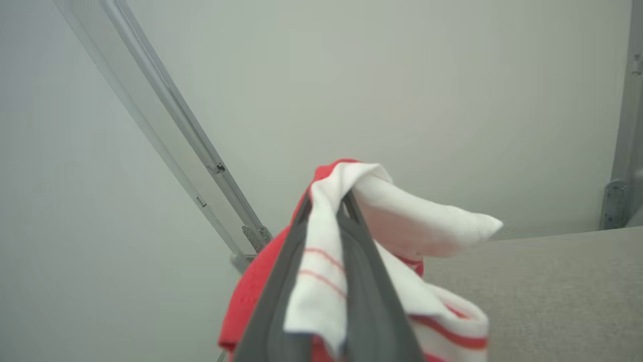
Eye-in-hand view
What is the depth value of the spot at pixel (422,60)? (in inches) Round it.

19 in.

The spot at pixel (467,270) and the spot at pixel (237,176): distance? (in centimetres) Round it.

65 cm.

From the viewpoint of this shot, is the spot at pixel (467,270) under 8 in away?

No.

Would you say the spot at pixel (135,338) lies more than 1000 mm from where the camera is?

No.

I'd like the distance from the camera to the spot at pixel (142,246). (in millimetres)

562 mm.

